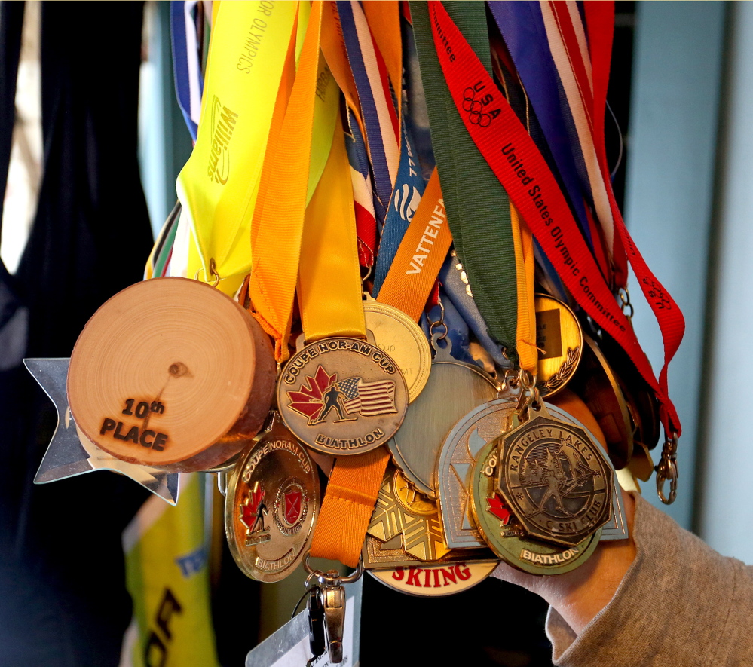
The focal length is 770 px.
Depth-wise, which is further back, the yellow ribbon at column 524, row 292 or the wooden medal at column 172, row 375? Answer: the yellow ribbon
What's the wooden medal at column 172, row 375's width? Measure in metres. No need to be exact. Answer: 0.09 metres
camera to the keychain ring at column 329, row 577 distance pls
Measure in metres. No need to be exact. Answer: 0.36 metres
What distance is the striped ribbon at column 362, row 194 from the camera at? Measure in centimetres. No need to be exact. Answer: 42 centimetres
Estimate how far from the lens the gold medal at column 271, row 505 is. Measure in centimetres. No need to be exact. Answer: 35 centimetres
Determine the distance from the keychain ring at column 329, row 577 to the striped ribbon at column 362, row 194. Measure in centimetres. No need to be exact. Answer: 20 centimetres
